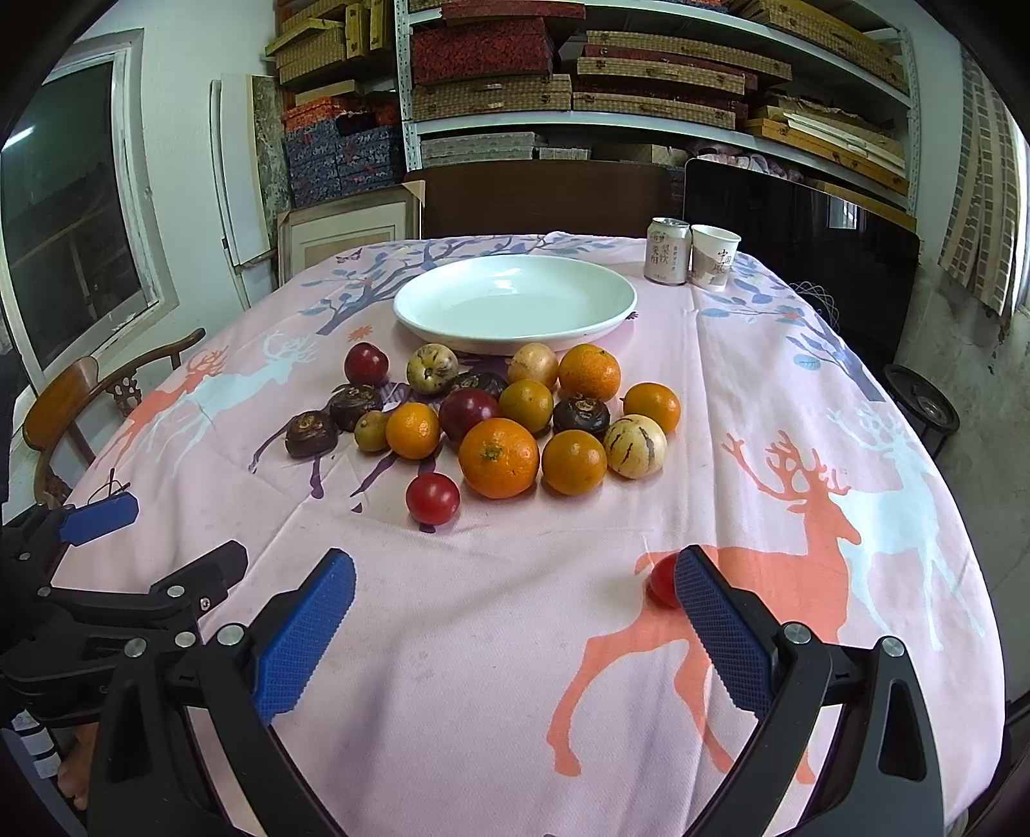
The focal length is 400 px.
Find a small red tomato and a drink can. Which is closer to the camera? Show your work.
Small red tomato: at (430, 498), depth ~ 20.8 cm
Drink can: at (667, 259), depth ~ 47.6 cm
Depths: 20.8 < 47.6
Closer: small red tomato
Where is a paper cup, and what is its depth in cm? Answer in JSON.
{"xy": [713, 251], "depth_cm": 44.2}
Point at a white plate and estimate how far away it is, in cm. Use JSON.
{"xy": [488, 303], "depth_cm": 43.9}
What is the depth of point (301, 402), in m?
0.319
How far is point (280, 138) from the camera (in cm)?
108.2
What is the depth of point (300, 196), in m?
1.269
